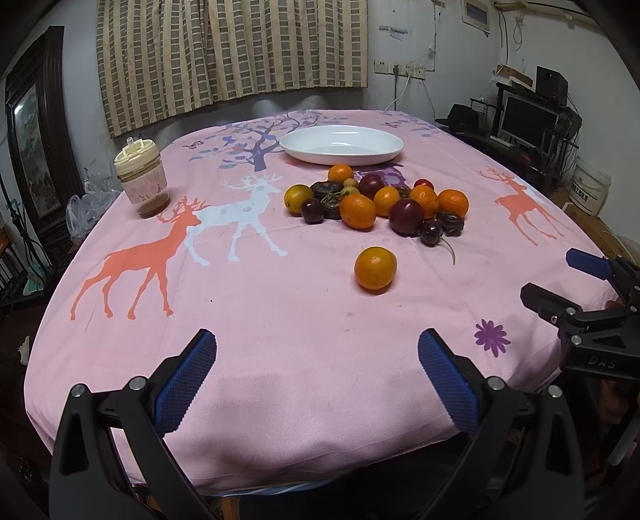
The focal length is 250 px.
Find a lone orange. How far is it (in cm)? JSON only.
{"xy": [375, 267], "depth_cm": 19.5}
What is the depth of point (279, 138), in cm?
57.5
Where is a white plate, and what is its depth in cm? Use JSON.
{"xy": [341, 145], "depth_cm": 50.8}
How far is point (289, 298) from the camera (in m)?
0.21
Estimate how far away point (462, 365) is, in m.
0.07
